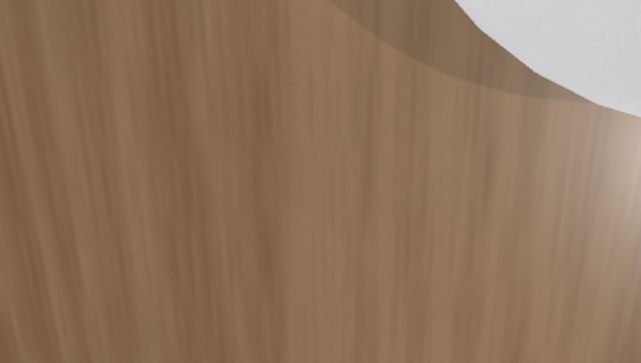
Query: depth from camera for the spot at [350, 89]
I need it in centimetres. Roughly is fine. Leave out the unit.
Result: 17
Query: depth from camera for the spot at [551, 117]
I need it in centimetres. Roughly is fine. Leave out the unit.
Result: 18
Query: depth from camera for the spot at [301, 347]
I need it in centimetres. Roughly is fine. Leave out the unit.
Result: 21
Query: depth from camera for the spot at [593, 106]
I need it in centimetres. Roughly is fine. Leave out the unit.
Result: 18
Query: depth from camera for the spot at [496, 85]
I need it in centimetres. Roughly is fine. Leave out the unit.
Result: 18
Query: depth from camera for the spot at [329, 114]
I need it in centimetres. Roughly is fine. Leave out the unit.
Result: 18
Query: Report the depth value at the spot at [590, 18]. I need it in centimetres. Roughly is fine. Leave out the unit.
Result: 16
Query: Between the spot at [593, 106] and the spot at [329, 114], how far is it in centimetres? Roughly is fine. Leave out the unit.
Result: 6
